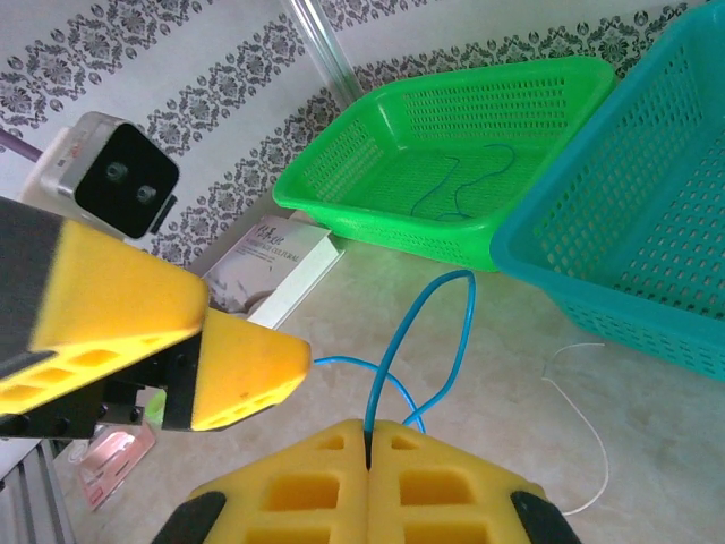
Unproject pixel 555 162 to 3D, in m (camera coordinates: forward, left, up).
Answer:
(0.348, -0.151, 0.090)

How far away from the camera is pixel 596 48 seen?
0.502m

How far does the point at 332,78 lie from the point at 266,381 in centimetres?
71.5

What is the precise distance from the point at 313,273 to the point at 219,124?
31.3 centimetres

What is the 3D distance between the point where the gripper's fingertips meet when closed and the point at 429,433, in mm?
289

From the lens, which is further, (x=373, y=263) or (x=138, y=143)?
(x=373, y=263)

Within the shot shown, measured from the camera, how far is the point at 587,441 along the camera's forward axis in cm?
30.3

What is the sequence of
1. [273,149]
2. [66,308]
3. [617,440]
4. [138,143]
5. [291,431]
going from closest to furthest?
[66,308] < [138,143] < [617,440] < [291,431] < [273,149]

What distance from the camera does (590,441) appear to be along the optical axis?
30.3cm

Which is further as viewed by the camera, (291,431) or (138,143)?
(291,431)

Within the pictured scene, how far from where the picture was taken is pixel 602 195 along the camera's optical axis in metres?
0.364

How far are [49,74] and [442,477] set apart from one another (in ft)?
2.234

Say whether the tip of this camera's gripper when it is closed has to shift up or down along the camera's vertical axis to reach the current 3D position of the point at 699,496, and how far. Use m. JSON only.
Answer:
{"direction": "down", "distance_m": 0.093}

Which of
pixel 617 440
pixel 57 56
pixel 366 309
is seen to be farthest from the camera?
pixel 57 56

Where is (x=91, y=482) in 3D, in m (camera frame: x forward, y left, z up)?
(0.510, 0.314, -0.238)

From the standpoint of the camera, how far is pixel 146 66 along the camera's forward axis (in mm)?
611

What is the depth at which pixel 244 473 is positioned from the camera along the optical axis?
0.228 feet

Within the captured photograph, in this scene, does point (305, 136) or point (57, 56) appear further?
point (305, 136)

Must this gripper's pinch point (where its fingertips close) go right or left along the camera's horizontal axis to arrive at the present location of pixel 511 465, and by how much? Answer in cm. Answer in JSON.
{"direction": "right", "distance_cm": 10.6}

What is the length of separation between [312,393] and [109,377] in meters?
0.281

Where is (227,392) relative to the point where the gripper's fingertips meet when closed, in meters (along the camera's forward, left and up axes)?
(0.105, 0.061, -0.016)

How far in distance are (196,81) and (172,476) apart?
538mm

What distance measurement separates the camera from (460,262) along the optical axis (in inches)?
17.70

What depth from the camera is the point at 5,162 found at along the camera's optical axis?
21.12 inches

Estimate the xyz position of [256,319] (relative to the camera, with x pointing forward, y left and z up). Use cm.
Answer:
(52.6, 12.5, -5.0)

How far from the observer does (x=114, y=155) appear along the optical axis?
18.6cm

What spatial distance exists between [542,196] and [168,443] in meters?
0.463
